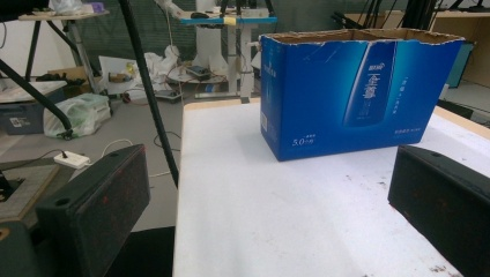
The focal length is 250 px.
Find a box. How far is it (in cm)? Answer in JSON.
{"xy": [353, 81], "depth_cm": 34.0}
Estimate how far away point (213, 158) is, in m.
0.403
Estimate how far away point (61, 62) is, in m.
2.837
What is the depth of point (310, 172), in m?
0.357
